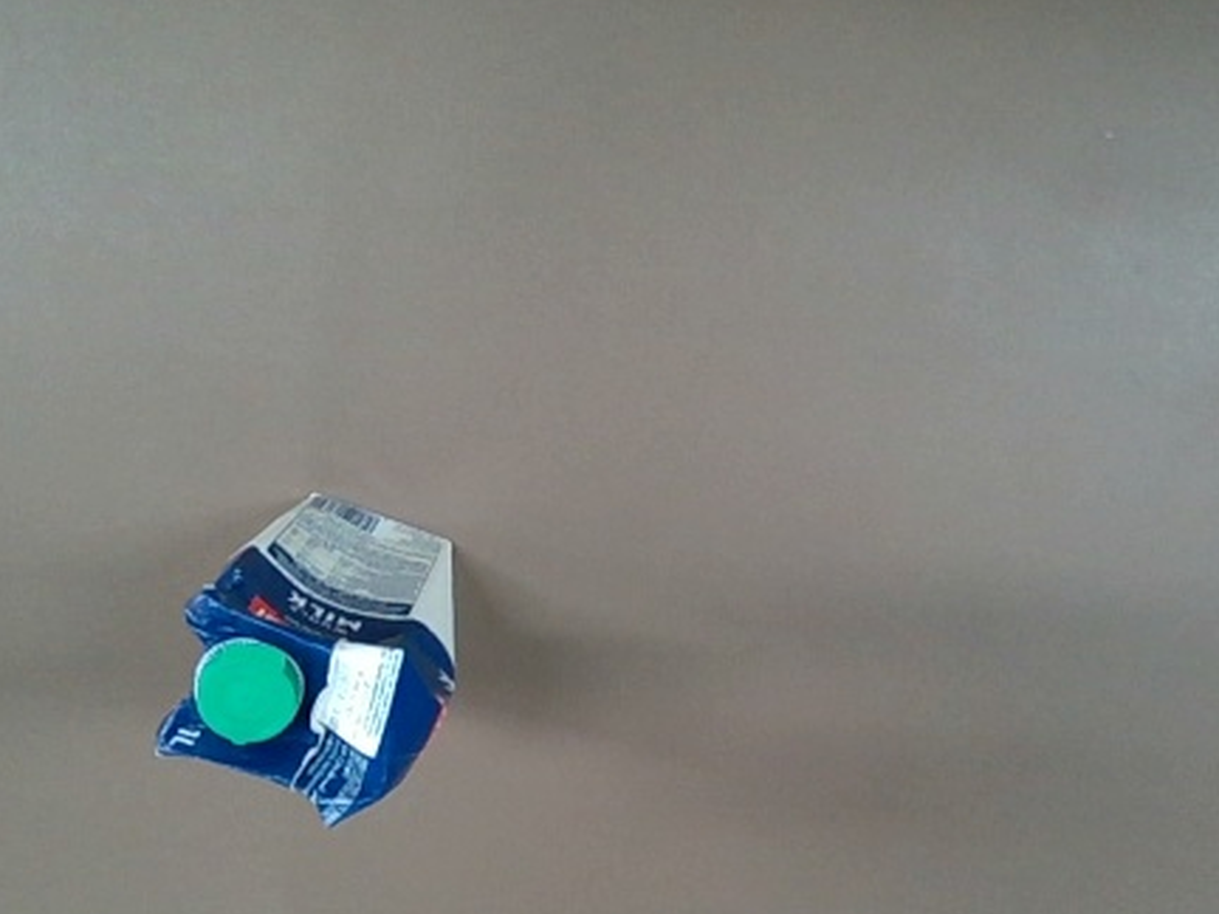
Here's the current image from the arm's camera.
<question>Tell me how wide the green cap is. Give it in mm.</question>
<answer>Around 33 mm</answer>
